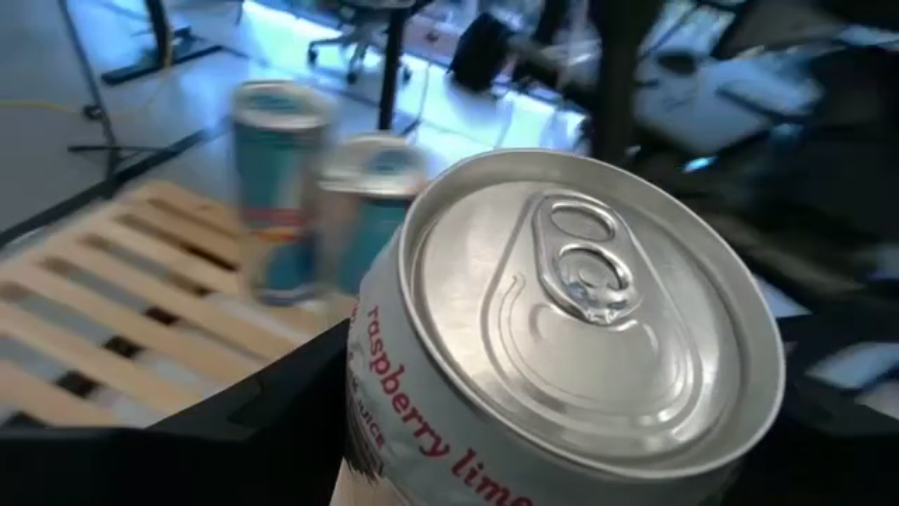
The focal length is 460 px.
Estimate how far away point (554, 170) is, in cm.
8.4
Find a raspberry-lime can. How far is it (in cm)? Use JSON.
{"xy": [562, 338], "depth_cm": 6.5}
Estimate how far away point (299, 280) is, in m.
0.279
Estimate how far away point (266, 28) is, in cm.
302.0
